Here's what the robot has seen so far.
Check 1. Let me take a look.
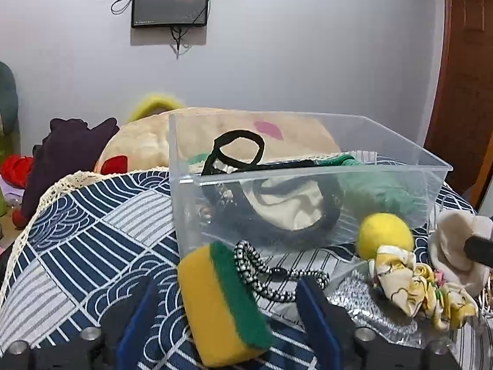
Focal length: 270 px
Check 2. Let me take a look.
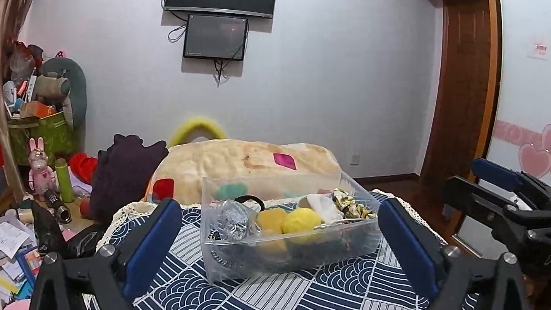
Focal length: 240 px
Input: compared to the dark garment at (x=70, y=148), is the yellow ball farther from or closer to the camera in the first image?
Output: closer
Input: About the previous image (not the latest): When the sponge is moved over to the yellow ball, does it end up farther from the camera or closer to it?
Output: farther
